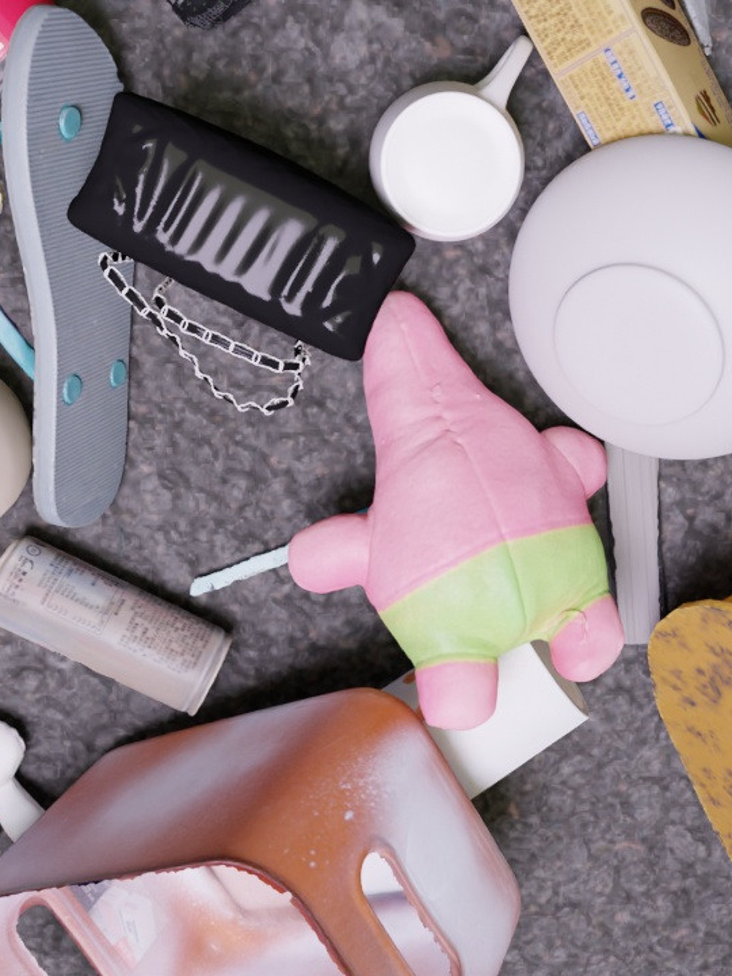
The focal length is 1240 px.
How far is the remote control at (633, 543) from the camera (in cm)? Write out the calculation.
Edge pixels: (631, 451), (638, 644)
Physical size across the view: about 11.4 cm
Size in pixels = sqrt((638 - 631)^2 + (644 - 451)^2) = 193 px
Distance = focal length * physical size / size in pixels = 1240 * 11.4 / 193 = 73.2 cm
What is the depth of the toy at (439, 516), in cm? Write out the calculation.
Edge pixels: (392, 293), (472, 728)
Physical size across the view: about 23.9 cm
Size in pixels = sqrt((472 - 392)^2 + (728 - 293)^2) = 442 px
Distance = focal length * physical size / size in pixels = 1240 * 23.9 / 442 = 67.0 cm
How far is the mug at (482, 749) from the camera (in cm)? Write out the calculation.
Edge pixels: (434, 740), (549, 659)
Physical size across the view: about 8.2 cm
Size in pixels = sqrt((549 - 434)^2 + (740 - 659)^2) = 141 px
Distance = focal length * physical size / size in pixels = 1240 * 8.2 / 141 = 72.1 cm
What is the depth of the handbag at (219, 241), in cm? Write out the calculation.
Edge pixels: (98, 151), (388, 294)
Physical size across the view: about 16.2 cm
Size in pixels = sqrt((388 - 98)^2 + (294 - 151)^2) = 323 px
Distance = focal length * physical size / size in pixels = 1240 * 16.2 / 323 = 62.2 cm
